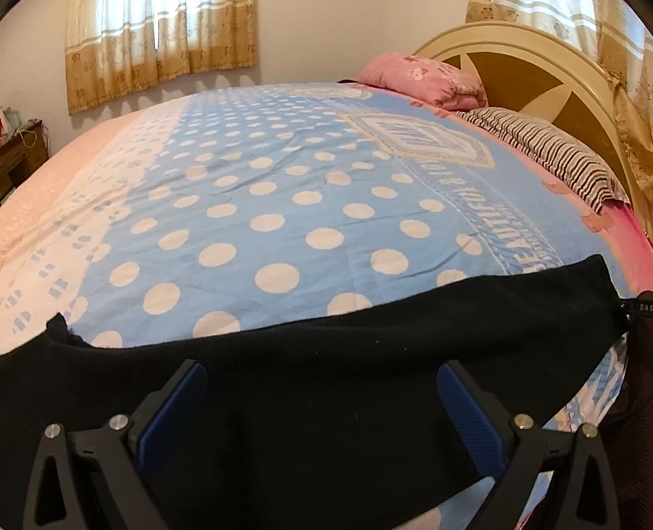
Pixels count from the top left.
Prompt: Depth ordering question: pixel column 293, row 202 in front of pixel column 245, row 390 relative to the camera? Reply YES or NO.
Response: NO

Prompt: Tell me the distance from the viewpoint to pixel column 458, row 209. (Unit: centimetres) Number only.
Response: 30

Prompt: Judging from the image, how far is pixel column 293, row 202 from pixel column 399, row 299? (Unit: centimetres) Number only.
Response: 15

